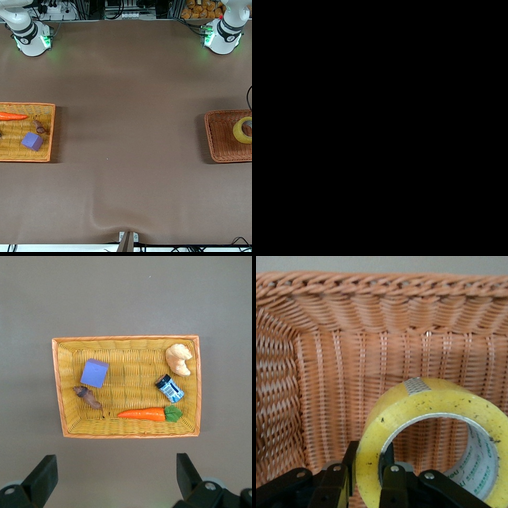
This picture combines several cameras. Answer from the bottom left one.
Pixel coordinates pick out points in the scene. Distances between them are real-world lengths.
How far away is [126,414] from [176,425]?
0.153m

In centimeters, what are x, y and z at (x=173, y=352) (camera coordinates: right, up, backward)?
(12.5, 7.7, -53.2)

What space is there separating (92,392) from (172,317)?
1.055 feet

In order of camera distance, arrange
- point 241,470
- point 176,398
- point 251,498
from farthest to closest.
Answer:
point 241,470 → point 176,398 → point 251,498

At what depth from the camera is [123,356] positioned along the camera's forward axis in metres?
0.597

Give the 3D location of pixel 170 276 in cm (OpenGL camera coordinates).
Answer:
(12.4, 29.4, -56.2)

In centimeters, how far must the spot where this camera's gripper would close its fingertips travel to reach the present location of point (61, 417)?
44.8

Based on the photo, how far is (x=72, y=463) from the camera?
66.4cm

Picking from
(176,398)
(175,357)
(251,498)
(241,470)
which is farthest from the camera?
(241,470)

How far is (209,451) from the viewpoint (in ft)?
2.094

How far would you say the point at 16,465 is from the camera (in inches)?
26.45

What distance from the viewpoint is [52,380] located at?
624mm

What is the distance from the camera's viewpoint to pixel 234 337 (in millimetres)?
580

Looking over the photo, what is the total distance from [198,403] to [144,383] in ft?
0.536

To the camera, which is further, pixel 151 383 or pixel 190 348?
pixel 151 383

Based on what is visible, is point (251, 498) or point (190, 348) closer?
point (251, 498)

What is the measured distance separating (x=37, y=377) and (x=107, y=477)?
39.0 centimetres

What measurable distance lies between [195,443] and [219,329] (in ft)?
1.163

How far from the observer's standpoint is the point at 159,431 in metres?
0.582

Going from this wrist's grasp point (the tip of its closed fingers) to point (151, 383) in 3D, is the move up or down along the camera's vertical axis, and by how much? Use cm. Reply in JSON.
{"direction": "up", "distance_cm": 5.6}

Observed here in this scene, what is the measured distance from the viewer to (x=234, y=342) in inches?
22.91

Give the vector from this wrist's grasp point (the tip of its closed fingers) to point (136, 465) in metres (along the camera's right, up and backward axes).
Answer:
(0.042, -0.212, -0.492)

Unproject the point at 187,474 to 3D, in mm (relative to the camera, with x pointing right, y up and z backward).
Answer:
(36, -55, -118)

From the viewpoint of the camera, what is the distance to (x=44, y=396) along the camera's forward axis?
2.076 ft

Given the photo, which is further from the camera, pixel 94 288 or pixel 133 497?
pixel 133 497

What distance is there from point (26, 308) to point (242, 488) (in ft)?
2.895

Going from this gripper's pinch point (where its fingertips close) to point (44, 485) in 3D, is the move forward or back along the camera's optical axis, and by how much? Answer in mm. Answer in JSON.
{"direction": "back", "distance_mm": 35}
